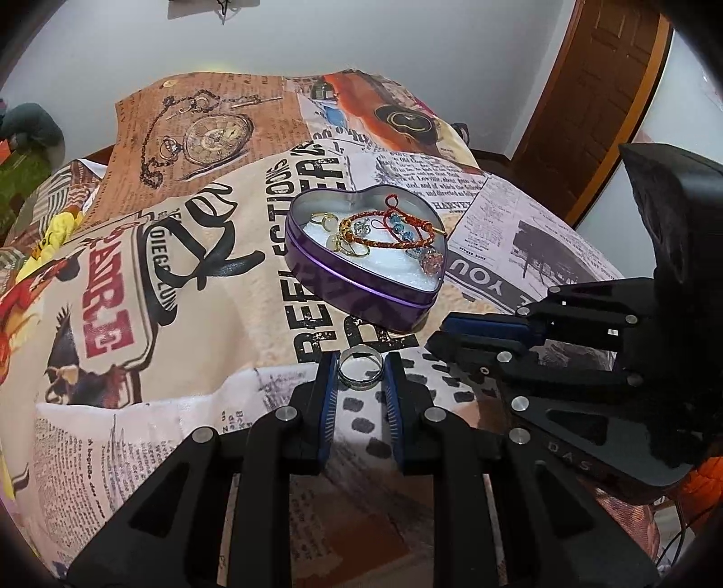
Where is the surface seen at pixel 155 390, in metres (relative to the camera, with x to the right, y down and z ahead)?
(-0.111, 0.053, 0.111)

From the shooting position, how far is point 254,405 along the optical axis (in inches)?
4.11

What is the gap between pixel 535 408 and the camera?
0.079 meters

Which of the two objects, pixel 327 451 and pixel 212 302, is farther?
pixel 212 302

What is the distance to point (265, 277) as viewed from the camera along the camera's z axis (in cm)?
15.2

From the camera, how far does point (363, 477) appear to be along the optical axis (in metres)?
0.093

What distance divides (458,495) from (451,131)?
72.7 centimetres

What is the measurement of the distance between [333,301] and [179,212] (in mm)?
162

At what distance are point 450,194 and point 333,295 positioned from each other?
0.590 ft

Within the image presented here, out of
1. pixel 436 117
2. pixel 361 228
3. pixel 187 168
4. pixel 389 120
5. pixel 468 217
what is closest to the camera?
pixel 361 228

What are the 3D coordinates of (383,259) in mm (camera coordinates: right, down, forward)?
(12, -18, 154)

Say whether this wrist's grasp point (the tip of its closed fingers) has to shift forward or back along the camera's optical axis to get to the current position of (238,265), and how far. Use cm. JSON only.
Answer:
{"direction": "forward", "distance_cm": 2.6}

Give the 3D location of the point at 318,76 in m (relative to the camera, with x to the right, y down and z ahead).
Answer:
(-0.122, -0.605, 0.601)

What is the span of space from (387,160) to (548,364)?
24.0 centimetres

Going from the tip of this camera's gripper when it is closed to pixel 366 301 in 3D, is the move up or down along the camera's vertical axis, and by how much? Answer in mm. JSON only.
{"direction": "up", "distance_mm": 30}

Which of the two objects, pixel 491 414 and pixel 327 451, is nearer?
pixel 327 451

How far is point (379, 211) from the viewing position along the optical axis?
187 millimetres

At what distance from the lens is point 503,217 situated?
25.2 cm

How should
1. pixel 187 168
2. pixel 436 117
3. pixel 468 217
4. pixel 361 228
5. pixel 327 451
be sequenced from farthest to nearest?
pixel 436 117, pixel 187 168, pixel 468 217, pixel 361 228, pixel 327 451

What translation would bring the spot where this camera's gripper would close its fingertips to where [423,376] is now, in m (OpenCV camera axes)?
(0.031, 0.007, 0.001)

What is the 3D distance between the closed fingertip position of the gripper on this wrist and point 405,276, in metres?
0.050

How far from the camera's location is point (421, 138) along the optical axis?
55.0 centimetres

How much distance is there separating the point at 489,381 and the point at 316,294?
10.2cm

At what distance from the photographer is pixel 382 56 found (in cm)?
103.8

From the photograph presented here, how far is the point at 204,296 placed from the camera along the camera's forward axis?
0.466 ft

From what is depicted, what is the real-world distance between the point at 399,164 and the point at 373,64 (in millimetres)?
1300

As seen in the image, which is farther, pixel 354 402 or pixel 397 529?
pixel 354 402
